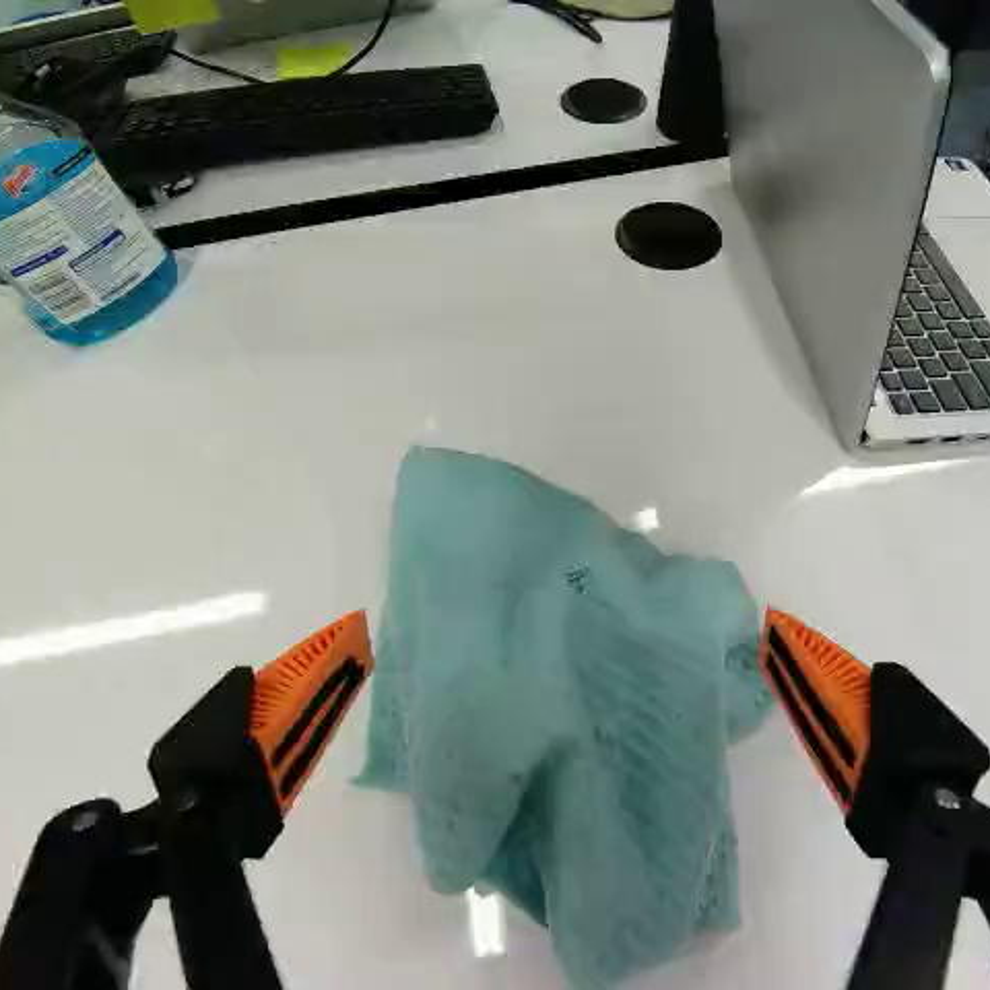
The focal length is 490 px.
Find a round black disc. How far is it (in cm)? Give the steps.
Position in the image: (661, 236)
Edges: (617, 236), (720, 236)
Apparent span = 720 − 617 = 103 px
True span ≈ 8.7 cm
Distance from the camera = focal length × true span ÷ apparent span = 490 × 8.7 ÷ 103 = 41.4 cm
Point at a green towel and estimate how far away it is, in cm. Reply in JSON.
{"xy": [566, 685], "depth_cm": 18.7}
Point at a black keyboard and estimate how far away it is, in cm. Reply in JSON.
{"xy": [190, 133], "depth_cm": 43.6}
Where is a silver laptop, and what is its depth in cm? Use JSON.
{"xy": [941, 328], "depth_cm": 34.5}
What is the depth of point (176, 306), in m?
0.39
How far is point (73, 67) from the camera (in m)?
0.48
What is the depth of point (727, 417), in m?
0.33
